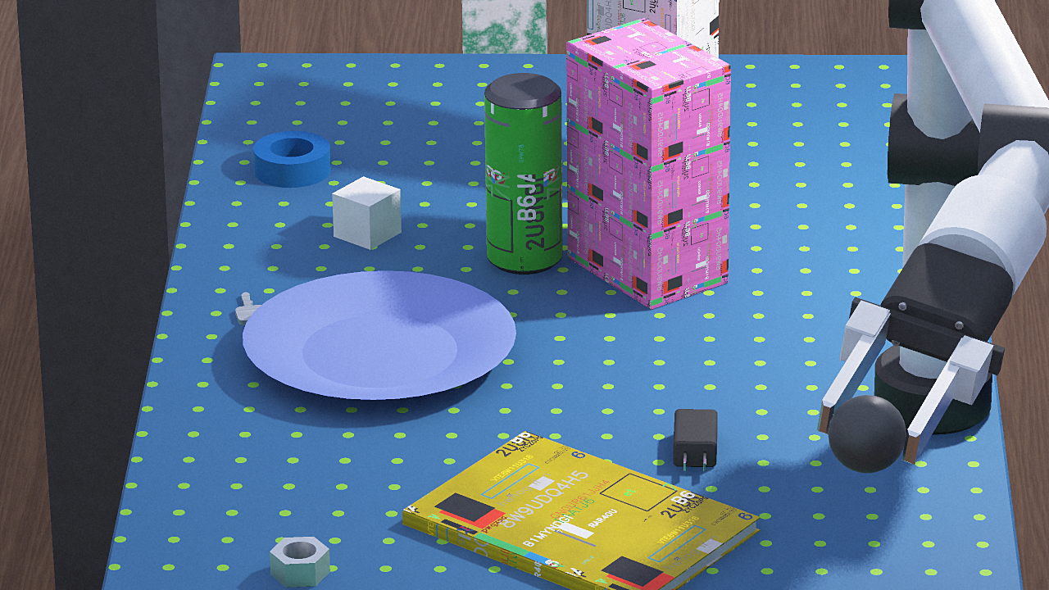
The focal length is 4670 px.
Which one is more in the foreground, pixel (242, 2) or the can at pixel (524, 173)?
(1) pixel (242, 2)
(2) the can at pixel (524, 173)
2
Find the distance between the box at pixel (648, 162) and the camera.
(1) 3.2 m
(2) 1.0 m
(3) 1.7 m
1
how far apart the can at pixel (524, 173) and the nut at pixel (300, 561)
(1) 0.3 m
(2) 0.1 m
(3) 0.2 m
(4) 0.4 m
4
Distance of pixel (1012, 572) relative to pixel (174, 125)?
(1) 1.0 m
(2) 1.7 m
2
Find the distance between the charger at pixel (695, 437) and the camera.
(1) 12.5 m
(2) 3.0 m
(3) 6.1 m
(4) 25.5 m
2
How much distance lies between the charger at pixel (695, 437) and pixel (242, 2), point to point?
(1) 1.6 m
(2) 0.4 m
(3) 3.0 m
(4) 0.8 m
3
